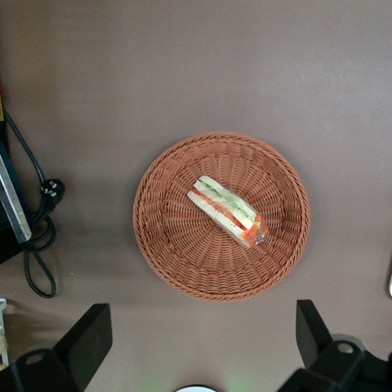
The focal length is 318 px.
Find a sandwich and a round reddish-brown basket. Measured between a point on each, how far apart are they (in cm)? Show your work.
Sandwich: at (226, 210), depth ~ 47.8 cm
Round reddish-brown basket: at (157, 245), depth ~ 55.4 cm
Gap across the image ~ 14.1 cm
Depth gap = 55.4 - 47.8 = 7.6 cm
Total distance = sqrt(gap across the image**2 + depth gap**2) = sqrt(14.1**2 + 7.6**2) = 16.0 cm
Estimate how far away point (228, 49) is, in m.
0.518
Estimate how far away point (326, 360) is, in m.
0.100
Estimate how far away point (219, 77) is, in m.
0.527
